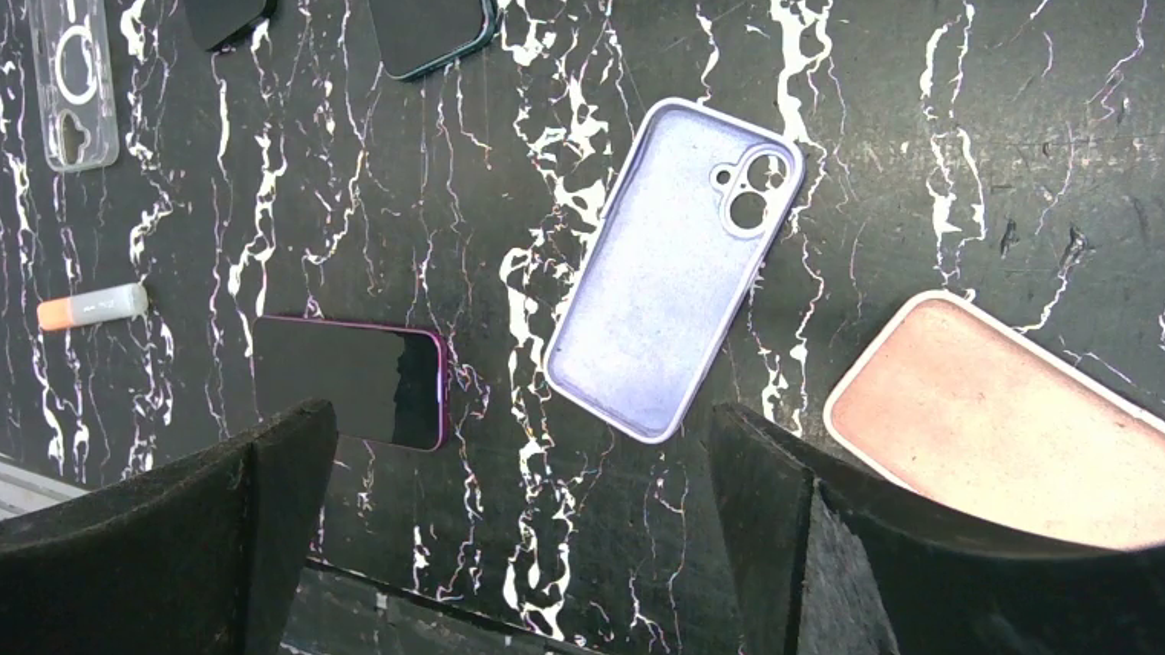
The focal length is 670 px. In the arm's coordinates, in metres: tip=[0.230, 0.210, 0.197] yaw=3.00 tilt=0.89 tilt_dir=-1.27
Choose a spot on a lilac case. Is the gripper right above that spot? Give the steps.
Lilac case: pixel (674, 260)
Spot straight below the gripper: (710, 341)
Offset right in the image ≈ -0.017 m
Offset up in the image ≈ 0.037 m
Image right, in the arm's axes = (cos(yaw), sin(yaw)) = (cos(3.00), sin(3.00)) = (-0.990, 0.141)
Image up, in the arm's axes = (-sin(yaw), cos(yaw)) = (-0.141, -0.990)
Move = offset right × image right + offset up × image up = -0.017 × (-0.990, 0.141) + 0.037 × (-0.141, -0.990) = (0.012, -0.039) m
Target = tip + move = (0.230, 0.210) + (0.012, -0.039) = (0.242, 0.171) m
Length of the move = √(0.012² + (-0.039)²) = 0.041 m
Lined up (within 0.02 m)? 0.041 ≥ 0.02, so no
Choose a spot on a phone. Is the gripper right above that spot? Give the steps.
Phone: pixel (368, 368)
Spot straight below the gripper: (710, 341)
Offset right in the image ≈ -0.207 m
Offset up in the image ≈ -0.024 m
Image right, in the arm's axes = (cos(yaw), sin(yaw)) = (cos(3.00), sin(3.00)) = (-0.990, 0.141)
Image up, in the arm's axes = (-sin(yaw), cos(yaw)) = (-0.141, -0.990)
Move = offset right × image right + offset up × image up = -0.207 × (-0.990, 0.141) + (-0.024) × (-0.141, -0.990) = (0.208, -0.005) m
Target = tip + move = (0.230, 0.210) + (0.208, -0.005) = (0.438, 0.205) m
Length of the move = √(0.208² + (-0.005)²) = 0.208 m
Lined up (within 0.02 m)? 0.208 ≥ 0.02, so no
